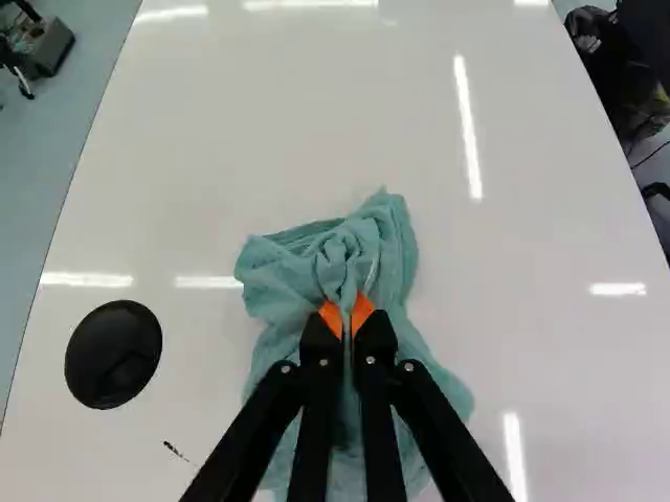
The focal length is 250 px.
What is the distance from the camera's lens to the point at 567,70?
0.954 ft

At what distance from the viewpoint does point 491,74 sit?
11.38 inches

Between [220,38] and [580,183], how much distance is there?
45.6cm

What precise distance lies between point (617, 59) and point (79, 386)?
1511 millimetres

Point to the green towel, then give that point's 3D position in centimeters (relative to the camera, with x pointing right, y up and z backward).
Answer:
[387, 261], at (3.2, 0.0, -18.6)

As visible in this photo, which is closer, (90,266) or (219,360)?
(219,360)

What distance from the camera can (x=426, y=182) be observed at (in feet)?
0.820

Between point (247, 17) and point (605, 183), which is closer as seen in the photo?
point (605, 183)

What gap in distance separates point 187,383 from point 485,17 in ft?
1.768

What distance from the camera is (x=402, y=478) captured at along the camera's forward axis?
0.081 m

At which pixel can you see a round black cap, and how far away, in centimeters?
[114,356], 21.0 centimeters

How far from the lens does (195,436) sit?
191 mm

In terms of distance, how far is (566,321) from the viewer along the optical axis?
20.9cm

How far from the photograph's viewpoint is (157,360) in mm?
209

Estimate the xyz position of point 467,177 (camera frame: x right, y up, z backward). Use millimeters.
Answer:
(123, 85, -251)

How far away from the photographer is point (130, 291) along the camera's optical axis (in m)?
0.226

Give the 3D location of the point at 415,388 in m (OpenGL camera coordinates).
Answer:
(0.032, -0.057, -0.113)

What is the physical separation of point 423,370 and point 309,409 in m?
0.057

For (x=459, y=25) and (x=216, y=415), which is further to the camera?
(x=459, y=25)
